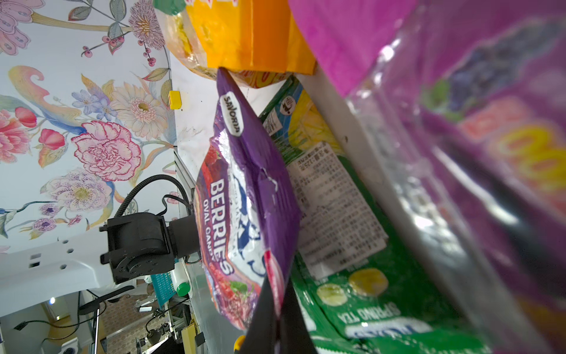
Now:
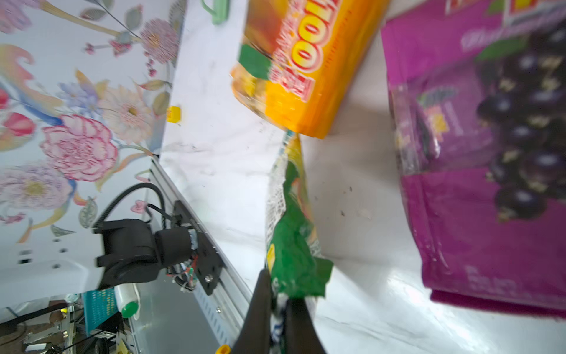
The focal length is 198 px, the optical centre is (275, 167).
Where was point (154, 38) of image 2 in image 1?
[144, 22]
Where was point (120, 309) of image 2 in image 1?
[176, 288]
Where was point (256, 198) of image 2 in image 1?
hidden
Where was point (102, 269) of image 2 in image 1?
[108, 265]
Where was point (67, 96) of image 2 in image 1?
[82, 104]
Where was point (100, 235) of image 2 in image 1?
[106, 233]
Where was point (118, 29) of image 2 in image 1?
[106, 23]
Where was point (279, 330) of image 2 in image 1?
moved
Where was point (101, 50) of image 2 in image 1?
[98, 50]
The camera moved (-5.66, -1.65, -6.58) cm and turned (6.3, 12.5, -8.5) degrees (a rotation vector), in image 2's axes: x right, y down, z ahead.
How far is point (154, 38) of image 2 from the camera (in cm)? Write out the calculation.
In image 1: (144, 22)
Lens distortion: small, but non-square pixels can throw off triangulation
Estimated depth ≈ 48.6 cm
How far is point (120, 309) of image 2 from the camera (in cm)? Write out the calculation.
In image 1: (176, 288)
Lens distortion: small, but non-square pixels can throw off triangulation
Estimated depth ≈ 58.5 cm
